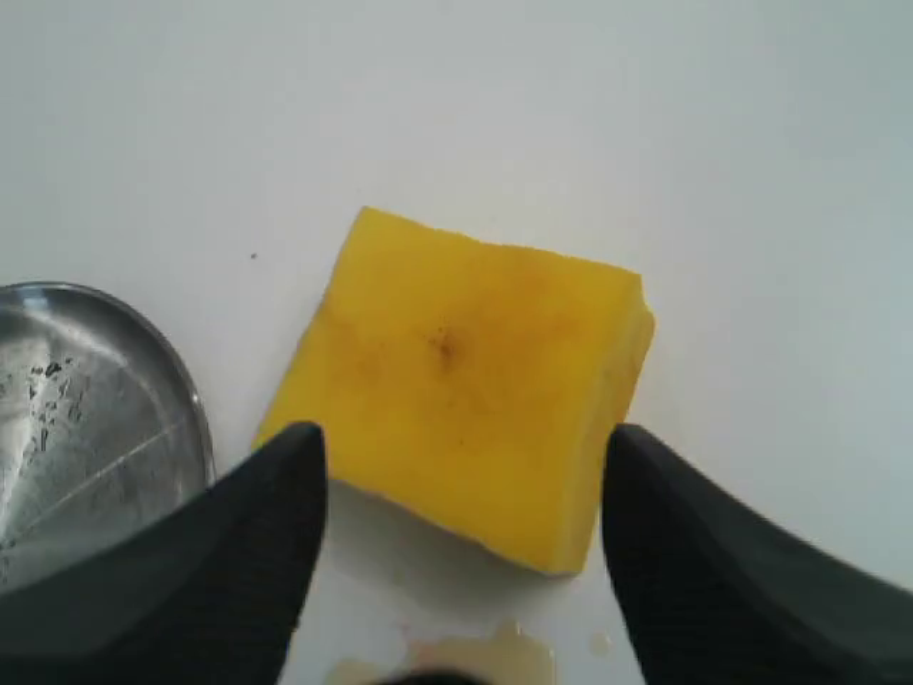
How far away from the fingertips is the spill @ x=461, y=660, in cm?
Around 18.1 cm to the spill @ x=461, y=660.
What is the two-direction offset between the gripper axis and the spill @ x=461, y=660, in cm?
It's 0.2 cm right and 14.5 cm down.
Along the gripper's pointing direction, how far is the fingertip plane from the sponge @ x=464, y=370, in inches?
4.8 in along the approach axis.
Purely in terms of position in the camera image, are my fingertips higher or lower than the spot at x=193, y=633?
In the camera image, the fingertips appear higher than the spot at x=193, y=633.
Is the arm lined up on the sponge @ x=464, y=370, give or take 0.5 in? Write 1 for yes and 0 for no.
0
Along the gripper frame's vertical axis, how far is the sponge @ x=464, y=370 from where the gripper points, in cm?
Move the gripper 3.0 cm down.
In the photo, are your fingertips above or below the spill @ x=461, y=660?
In the photo, the fingertips are above the spill @ x=461, y=660.
